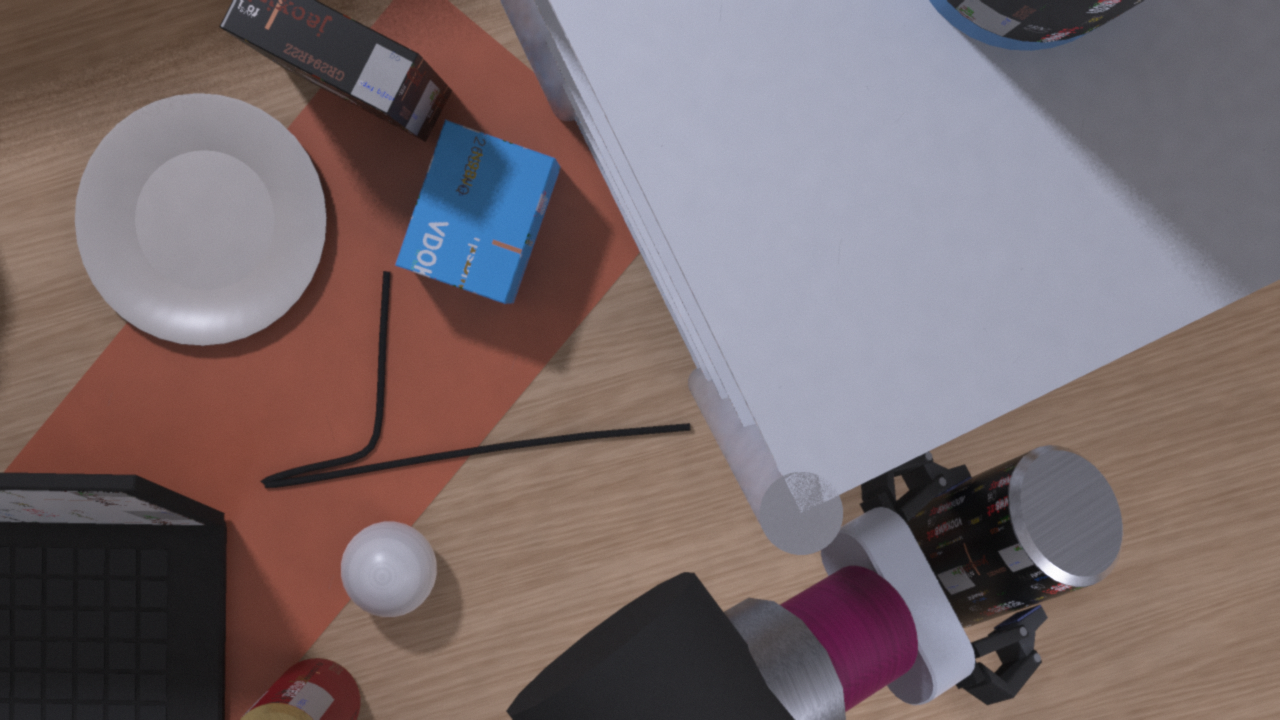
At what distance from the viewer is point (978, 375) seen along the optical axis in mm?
441

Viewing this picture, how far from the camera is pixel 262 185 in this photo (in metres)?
1.114

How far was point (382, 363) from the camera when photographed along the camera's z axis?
1.118 meters

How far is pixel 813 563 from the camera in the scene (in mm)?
1127

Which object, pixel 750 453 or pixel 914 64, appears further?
pixel 750 453

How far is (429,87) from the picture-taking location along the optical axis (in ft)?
3.380

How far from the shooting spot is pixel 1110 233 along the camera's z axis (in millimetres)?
439

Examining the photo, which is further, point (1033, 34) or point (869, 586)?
point (869, 586)

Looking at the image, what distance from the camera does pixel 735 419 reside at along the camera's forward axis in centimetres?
65.2

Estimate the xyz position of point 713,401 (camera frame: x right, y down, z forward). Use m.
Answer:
(0.032, 0.018, 0.795)

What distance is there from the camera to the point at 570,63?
0.604 m

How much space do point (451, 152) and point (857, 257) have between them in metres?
0.633

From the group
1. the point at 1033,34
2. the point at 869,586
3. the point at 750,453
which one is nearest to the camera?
the point at 1033,34

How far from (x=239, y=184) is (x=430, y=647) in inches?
12.01

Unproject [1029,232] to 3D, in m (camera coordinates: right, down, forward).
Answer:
(0.093, -0.030, 0.439)

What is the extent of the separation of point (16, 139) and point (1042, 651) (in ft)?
2.295

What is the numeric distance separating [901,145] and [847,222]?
0.073 feet
